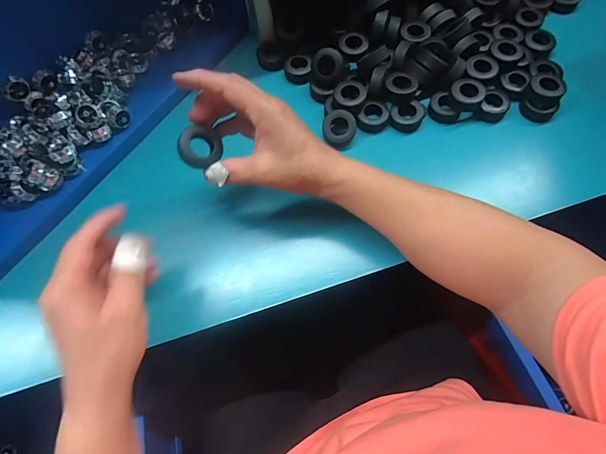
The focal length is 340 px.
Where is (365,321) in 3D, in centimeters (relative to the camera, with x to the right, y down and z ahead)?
(9.7, 14.9, 53.4)

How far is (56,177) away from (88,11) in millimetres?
449

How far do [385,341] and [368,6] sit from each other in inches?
17.89

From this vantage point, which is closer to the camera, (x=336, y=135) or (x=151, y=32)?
(x=336, y=135)

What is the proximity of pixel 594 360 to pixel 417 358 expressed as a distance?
289 mm

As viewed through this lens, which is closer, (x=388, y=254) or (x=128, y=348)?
(x=128, y=348)

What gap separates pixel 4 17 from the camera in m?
0.45

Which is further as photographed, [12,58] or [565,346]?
[12,58]

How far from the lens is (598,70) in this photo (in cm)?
51.5

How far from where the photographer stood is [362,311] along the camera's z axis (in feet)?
1.77

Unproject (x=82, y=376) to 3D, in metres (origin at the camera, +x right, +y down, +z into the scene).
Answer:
(-0.146, 0.099, 0.226)

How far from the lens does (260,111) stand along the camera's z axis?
277 millimetres

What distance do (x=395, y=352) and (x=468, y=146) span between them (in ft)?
1.00

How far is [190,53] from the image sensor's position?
0.45m

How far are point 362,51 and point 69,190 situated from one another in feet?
1.24

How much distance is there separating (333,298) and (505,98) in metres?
0.36

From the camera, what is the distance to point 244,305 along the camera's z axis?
1.069ft

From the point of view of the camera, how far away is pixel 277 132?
28.0 centimetres

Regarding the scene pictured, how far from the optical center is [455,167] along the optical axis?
400 millimetres

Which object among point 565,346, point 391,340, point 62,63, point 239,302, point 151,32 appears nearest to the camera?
point 565,346

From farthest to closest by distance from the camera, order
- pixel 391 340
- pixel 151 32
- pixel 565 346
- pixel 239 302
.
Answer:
pixel 391 340, pixel 151 32, pixel 239 302, pixel 565 346

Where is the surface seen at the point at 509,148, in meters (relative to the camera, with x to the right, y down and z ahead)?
(0.251, -0.095, 0.415)

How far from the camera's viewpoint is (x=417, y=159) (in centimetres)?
41.0
